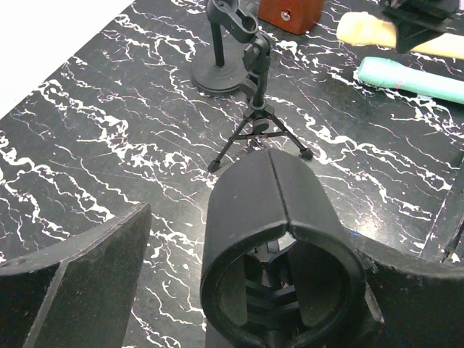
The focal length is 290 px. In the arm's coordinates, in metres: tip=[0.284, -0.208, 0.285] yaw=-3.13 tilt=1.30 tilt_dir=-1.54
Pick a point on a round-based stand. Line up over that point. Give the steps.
Round-based stand: at (214, 80)
Going straight down, the gripper lands at: (235, 269)
Error right in the picture ≈ -0.032 m
Error up in the picture ≈ 0.316 m
Picture right, in the arm's axes = (cos(yaw), sin(yaw)) = (cos(-3.13), sin(-3.13)) = (-1.000, -0.012)
Picture up, in the arm's axes = (-sin(yaw), cos(yaw)) = (0.012, -1.000)
Move = error right × picture right + error up × picture up = -0.032 × (-1.000, -0.012) + 0.316 × (0.012, -1.000) = (0.036, -0.316) m
Target = tip + move = (0.284, -0.208) + (0.036, -0.316) = (0.320, -0.524) m
Distance to move = √(0.036² + (-0.316)²) = 0.318 m
Lined up before moving (within 0.02 m)? 0.318 ≥ 0.02, so no
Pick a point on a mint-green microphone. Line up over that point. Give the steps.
Mint-green microphone: at (378, 72)
Going straight down, the gripper lands at: (235, 269)
Error right in the picture ≈ 0.241 m
Error up in the picture ≈ 0.304 m
Picture right, in the arm's axes = (cos(yaw), sin(yaw)) = (cos(-3.13), sin(-3.13)) = (-1.000, -0.012)
Picture up, in the arm's axes = (-sin(yaw), cos(yaw)) = (0.012, -1.000)
Move = error right × picture right + error up × picture up = 0.241 × (-1.000, -0.012) + 0.304 × (0.012, -1.000) = (-0.237, -0.307) m
Target = tip + move = (0.284, -0.208) + (-0.237, -0.307) = (0.047, -0.515) m
Distance to move = √((-0.237)² + (-0.307)²) = 0.388 m
Lined up before moving (within 0.02 m)? 0.388 ≥ 0.02, so no
